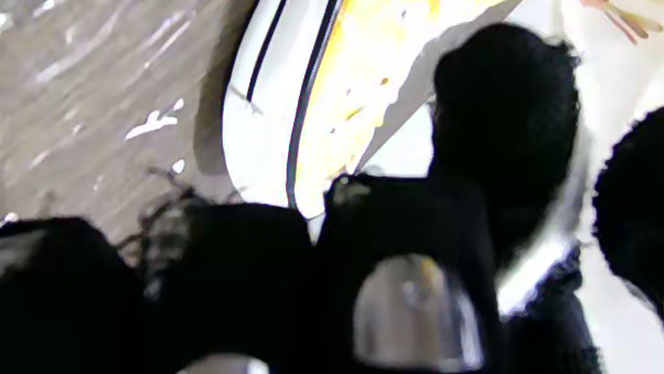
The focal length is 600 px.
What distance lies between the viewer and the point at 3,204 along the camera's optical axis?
161 mm

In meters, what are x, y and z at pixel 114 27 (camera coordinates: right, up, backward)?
(-0.057, 0.041, -0.151)

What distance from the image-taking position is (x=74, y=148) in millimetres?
172

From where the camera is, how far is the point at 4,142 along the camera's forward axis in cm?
14.5

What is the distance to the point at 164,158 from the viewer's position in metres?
0.228

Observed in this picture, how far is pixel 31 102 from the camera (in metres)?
0.143

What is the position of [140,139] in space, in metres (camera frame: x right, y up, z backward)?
(-0.065, 0.016, -0.202)

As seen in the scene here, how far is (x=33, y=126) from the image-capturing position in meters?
0.150

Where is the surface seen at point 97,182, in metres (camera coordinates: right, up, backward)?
(-0.077, 0.002, -0.196)

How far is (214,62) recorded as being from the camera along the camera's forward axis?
0.211 metres

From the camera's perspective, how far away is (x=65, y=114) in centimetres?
15.8

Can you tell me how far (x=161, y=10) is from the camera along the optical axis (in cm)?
16.2
